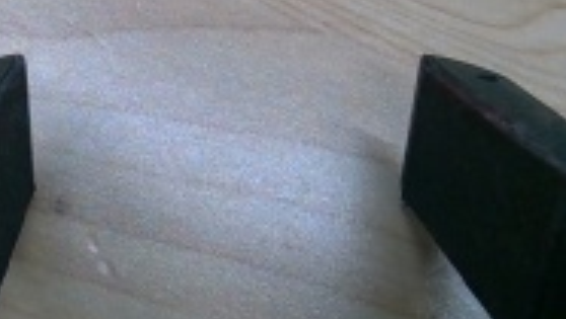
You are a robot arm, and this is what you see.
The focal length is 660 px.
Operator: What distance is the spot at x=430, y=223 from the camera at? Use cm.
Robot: 10.6 centimetres
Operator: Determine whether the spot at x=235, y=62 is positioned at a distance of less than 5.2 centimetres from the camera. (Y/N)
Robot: N
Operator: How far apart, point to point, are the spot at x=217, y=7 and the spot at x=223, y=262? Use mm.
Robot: 48 millimetres
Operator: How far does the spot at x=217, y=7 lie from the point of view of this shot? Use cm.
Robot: 12.3 centimetres
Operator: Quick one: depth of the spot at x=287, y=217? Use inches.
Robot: 4.3 inches
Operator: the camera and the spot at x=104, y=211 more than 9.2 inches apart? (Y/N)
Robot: N
